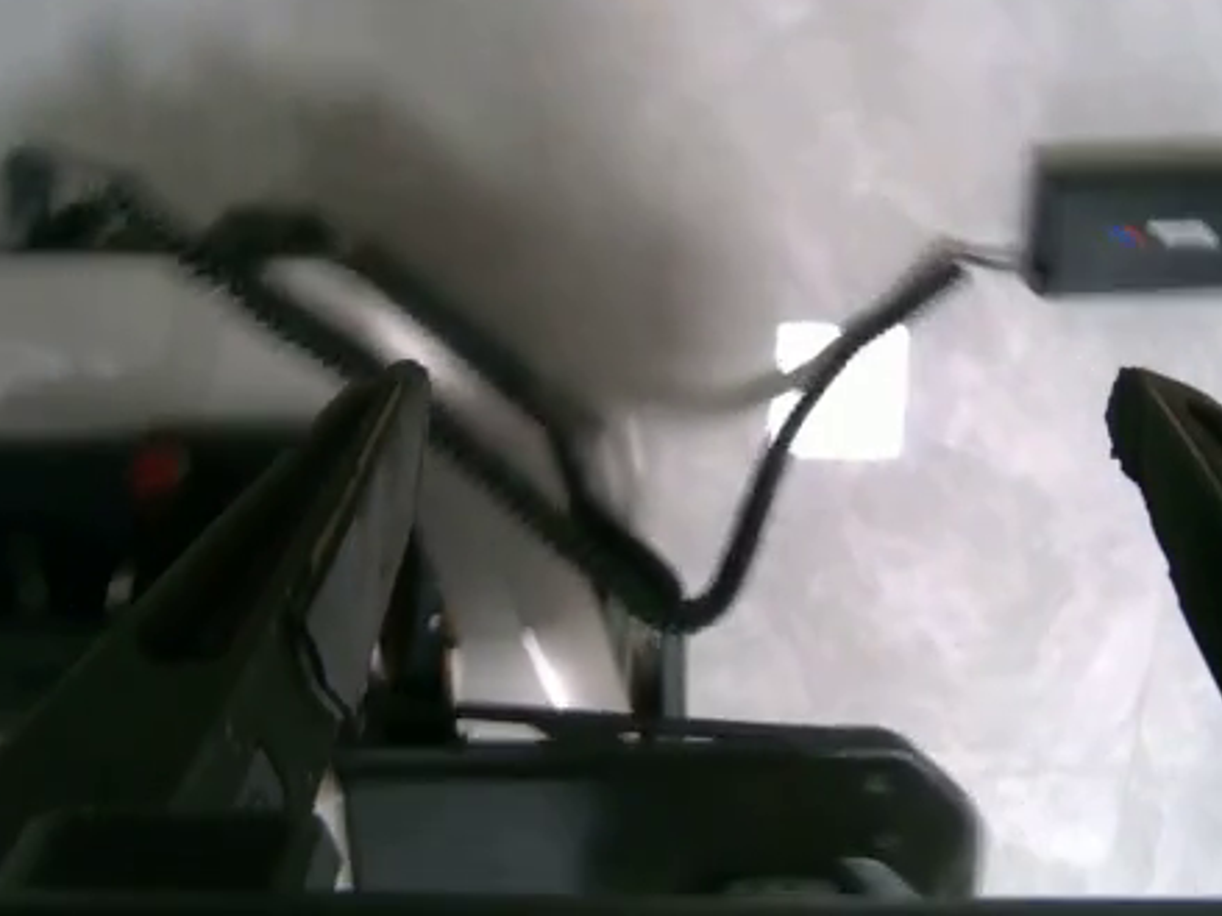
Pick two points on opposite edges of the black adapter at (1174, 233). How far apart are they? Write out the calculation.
Real span ≈ 10.6 cm
Endpoints: (1172, 142), (1176, 287)
Span in the image = √((1176 − 1172)² + (287 − 142)²) = 145 px
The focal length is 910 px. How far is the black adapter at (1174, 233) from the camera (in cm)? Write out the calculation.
Distance = focal length × real span / span in the image = 910 × 10.6 / 145 = 66.5 cm
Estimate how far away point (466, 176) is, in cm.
66.9
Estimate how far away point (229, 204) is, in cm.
67.8
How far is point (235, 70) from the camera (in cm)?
65.2
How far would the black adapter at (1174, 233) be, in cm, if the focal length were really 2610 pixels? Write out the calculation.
Distance = focal length × real span / span in the image = 2610 × 10.6 / 145 = 190.8 cm
